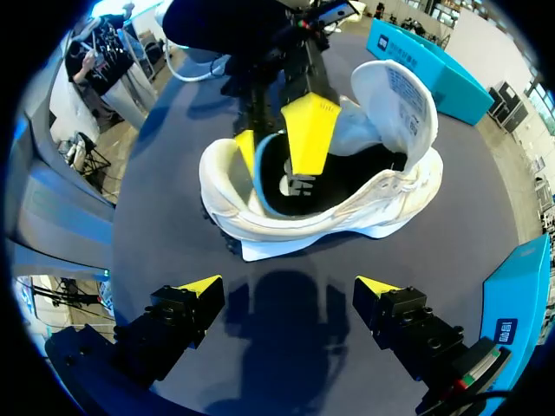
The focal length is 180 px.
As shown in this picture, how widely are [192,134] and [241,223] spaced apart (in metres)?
0.236

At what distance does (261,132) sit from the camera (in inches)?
4.45

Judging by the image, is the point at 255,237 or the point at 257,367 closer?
the point at 255,237

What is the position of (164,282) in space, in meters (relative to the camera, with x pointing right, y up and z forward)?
(-0.159, -0.089, 0.179)

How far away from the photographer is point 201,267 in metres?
0.188

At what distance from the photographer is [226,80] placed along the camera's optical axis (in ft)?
1.007

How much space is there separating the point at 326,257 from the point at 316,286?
0.110 feet

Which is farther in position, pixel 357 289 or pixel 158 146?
pixel 158 146

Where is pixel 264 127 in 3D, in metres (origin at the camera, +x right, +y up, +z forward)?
(-0.018, 0.058, 0.115)

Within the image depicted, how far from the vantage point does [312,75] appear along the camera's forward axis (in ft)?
0.245

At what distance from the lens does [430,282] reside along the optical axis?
0.179m

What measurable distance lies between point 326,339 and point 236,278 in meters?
0.122

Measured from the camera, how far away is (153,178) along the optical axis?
0.227 m

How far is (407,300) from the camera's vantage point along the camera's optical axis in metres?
0.061

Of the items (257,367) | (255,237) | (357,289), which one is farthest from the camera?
(257,367)

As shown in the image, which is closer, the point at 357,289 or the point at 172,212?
the point at 357,289

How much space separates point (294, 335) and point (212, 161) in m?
0.184

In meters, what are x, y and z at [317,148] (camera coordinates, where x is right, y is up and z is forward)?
(0.015, 0.033, 0.090)

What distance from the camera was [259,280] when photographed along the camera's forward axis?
0.609 feet

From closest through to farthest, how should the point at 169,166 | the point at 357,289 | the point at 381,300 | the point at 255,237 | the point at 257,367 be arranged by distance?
1. the point at 381,300
2. the point at 357,289
3. the point at 255,237
4. the point at 257,367
5. the point at 169,166

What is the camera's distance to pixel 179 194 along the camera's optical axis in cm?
21.8

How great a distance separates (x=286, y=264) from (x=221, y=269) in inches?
2.90

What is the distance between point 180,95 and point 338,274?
465 millimetres
